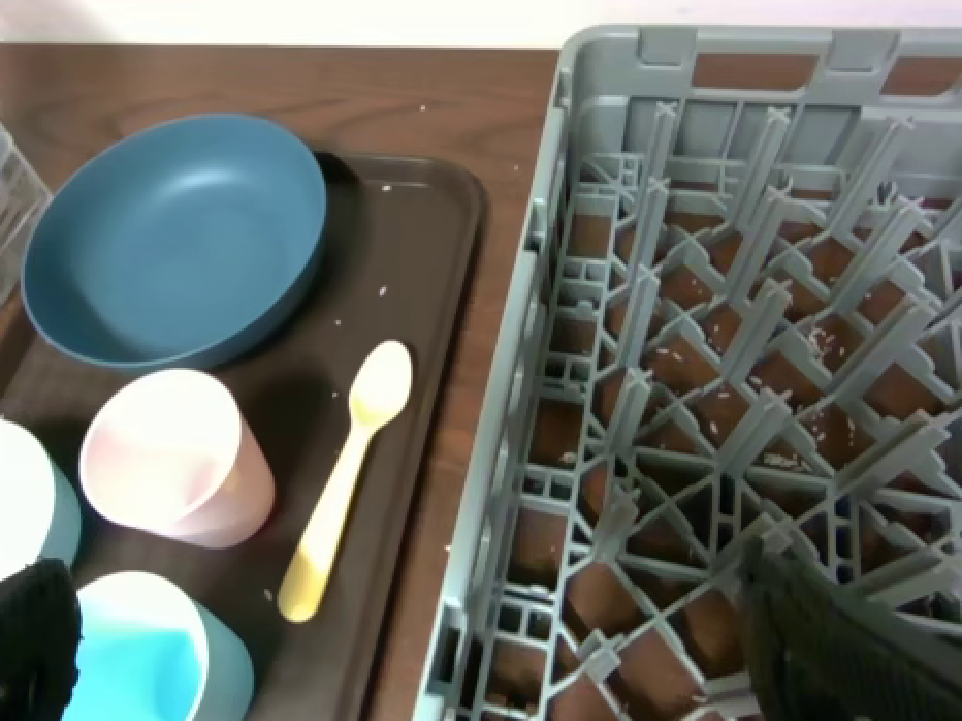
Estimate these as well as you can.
I want to know the distance between the gripper fingertips and the pink cup @ (x=174, y=465). A rough figure will do.
Answer:
272 mm, roughly.
I want to know the distance between the gripper fingertips and the grey rack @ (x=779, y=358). A rough figure will do.
Answer:
336 mm, roughly.
I want to know the distance between the gripper fingertips and the small light blue cup @ (x=164, y=688). A rough figure will do.
Answer:
287 mm, roughly.
